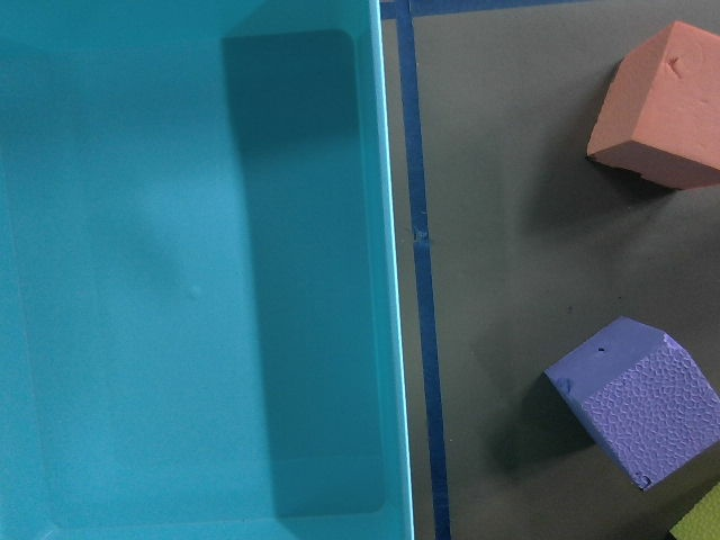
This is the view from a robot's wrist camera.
[request] So which is further, the spot at [486, 137] or the spot at [387, 234]?
[reply] spot at [486, 137]
[request] Depth estimate for the spot at [180, 137], please. In centimetres, please.
[reply] 31.6
[request] What's the range from the camera to the spot at [269, 80] in centimetres?
[reply] 31.2
